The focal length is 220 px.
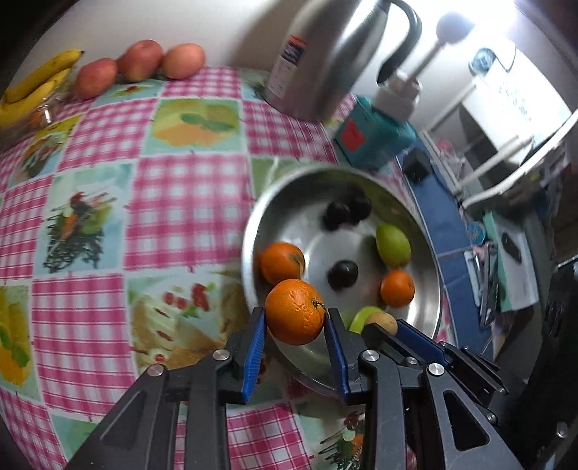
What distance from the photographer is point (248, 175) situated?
8.55 inches

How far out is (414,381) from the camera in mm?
65

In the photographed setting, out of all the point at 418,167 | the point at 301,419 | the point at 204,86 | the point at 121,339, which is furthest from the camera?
the point at 418,167

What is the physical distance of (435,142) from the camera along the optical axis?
1.574 ft

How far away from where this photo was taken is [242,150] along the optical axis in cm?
22.5

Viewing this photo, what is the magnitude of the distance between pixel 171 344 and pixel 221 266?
0.077 m

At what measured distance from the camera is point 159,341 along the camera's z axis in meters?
0.139

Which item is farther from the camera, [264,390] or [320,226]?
[320,226]

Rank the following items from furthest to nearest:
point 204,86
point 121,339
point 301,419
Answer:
1. point 204,86
2. point 301,419
3. point 121,339

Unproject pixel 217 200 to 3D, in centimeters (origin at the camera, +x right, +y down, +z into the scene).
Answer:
(-7.1, -5.1, 19.5)

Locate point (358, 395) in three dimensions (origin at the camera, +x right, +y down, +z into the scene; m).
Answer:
(0.023, 0.049, 0.064)

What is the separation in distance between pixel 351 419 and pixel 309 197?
8.85 inches

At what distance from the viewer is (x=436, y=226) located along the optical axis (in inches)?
12.73

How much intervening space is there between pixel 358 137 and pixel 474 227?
1.231 ft

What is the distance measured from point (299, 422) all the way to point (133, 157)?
304mm

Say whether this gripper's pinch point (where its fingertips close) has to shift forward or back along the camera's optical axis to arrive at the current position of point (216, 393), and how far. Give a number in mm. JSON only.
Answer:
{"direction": "back", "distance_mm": 73}

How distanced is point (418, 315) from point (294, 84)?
0.334m

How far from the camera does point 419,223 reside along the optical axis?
24.7 centimetres

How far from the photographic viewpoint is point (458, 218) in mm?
380

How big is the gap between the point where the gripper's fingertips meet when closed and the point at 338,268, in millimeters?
86

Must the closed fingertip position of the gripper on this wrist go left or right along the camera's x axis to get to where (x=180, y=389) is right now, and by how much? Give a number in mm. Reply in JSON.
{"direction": "left", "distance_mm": 40}

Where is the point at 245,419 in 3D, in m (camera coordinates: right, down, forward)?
(-0.038, 0.132, 0.139)

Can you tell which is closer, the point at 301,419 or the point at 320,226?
the point at 301,419

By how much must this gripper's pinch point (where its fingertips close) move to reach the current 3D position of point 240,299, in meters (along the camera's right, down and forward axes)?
(-0.042, 0.001, 0.044)

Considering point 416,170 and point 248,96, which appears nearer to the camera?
point 248,96

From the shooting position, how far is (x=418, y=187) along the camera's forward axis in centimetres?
34.3

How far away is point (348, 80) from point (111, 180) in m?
0.316
